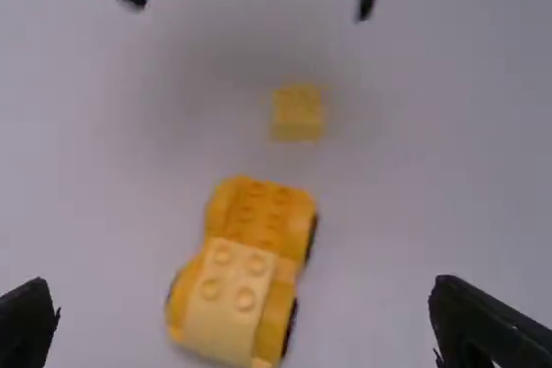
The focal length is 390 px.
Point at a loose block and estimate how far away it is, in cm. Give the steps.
Pixel: (298, 112)
Edge pixels: (298, 84), (298, 141)
Size in the image = 141 - 84 = 57 px
Actual size ~ 4.1 cm
Depth = focal length * actual size / size in the image = 390 * 4.1 / 57 = 28.1 cm
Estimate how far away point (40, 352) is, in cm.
8.8
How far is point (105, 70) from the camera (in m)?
0.325
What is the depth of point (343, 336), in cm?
19.3
